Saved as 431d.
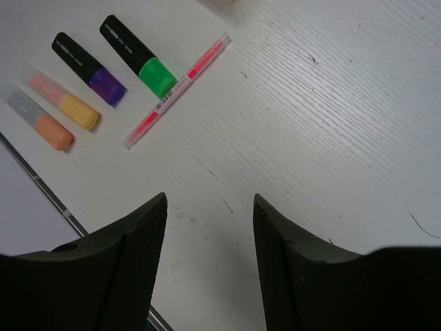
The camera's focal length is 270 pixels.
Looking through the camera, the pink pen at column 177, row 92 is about 26.5 centimetres away.
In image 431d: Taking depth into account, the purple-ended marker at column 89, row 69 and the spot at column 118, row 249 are 26.3 centimetres apart.
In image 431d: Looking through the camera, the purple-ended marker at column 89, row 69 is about 28.1 centimetres away.
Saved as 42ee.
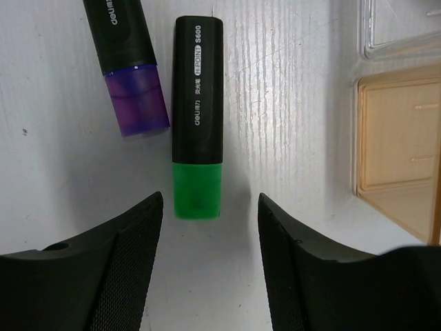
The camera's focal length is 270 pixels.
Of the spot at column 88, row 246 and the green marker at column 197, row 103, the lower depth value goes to the spot at column 88, row 246.
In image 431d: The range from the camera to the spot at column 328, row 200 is 23.7 centimetres.
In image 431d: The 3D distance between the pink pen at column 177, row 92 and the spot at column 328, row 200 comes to 17.4 centimetres.
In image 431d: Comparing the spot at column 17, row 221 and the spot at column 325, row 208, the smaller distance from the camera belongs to the spot at column 325, row 208.
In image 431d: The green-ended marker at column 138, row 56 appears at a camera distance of 26.4 centimetres.
